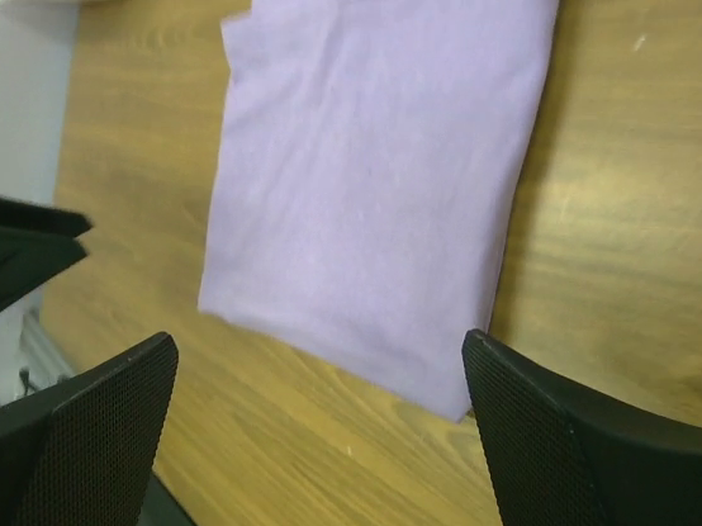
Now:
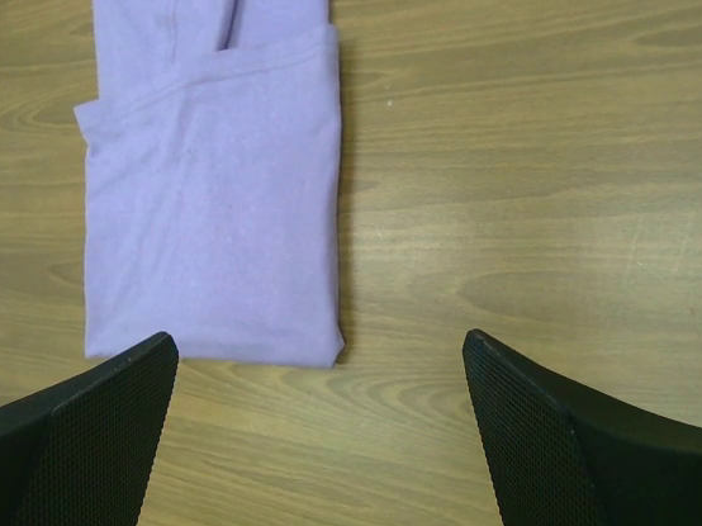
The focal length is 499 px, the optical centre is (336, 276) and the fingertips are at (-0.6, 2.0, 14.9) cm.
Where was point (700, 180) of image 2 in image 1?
out of view
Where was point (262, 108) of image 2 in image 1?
[434, 37]
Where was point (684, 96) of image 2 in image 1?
out of view
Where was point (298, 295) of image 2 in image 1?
[432, 313]
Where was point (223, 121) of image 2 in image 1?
[379, 52]
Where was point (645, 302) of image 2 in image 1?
out of view
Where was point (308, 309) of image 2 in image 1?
[442, 336]
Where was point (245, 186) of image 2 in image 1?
[391, 147]
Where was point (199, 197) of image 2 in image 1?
[335, 151]
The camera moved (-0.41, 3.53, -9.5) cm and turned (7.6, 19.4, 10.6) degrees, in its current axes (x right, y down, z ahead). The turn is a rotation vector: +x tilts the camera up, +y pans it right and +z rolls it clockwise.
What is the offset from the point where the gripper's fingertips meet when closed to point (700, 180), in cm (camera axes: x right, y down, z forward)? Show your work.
Same point in image 1: out of view, so can't triangulate
Depth by eye ≈ 25.2 cm
Right of the camera ≈ 18.6 cm
Down from the camera ≈ -4.9 cm
Offset = (right, down, depth) - fingertips = (18.6, -4.9, 25.2) - (-0.6, 2.0, 14.9) = (19.2, -6.9, 10.3) cm
Between the fingers? no
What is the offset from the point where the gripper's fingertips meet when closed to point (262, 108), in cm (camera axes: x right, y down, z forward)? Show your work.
Same point in image 1: (434, 37)
Lens distortion: small
Corrected for the turn = (434, 37) rotated by (-7.6, -19.4, -10.6) degrees = (226, 115)
Shift in x = 226 - 262 = -36 px
Pixels from centre = 226 - 336 = -110 px
Depth = (focal length · move right - pixels from centre · move ahead) / shift = (499 · (-0.41) - (-110) · (-9.5)) / (-36) = (-204.59 - 1045) / (-36) = -1249.59 / (-36) = 34.7 cm
Right of the camera = (x - centre x) · depth / focal length = (262 - 336) · 34.7 / 499 = -5.1 cm
Down from the camera = (y - centre y) · depth / focal length = (108 - 276) · 34.7 / 499 = -11.7 cm
Offset = (right, down, depth) - fingertips = (-5.1, -11.7, 34.7) - (-0.6, 2.0, 14.9) = (-4.5, -13.7, 19.8) cm
Between the fingers? no
